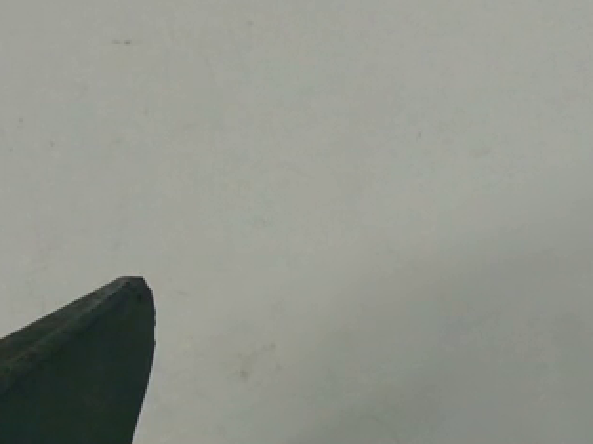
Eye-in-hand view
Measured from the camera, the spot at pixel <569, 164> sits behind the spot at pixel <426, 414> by 0.035m.
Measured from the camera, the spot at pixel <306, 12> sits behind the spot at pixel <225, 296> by 0.056m.
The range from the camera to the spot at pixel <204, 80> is 0.301m.
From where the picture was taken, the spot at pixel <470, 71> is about 0.289m away.
